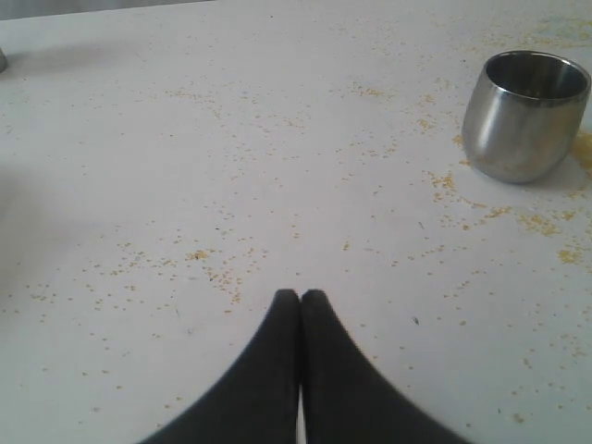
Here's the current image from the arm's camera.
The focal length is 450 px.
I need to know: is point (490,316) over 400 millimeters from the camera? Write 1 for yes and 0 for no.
0
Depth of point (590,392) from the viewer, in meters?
about 0.226 meters
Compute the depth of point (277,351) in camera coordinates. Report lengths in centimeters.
about 8.5 centimeters
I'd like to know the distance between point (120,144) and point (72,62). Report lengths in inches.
about 8.0 inches
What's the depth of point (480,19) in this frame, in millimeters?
about 549 millimeters
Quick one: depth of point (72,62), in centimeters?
about 54.0 centimeters
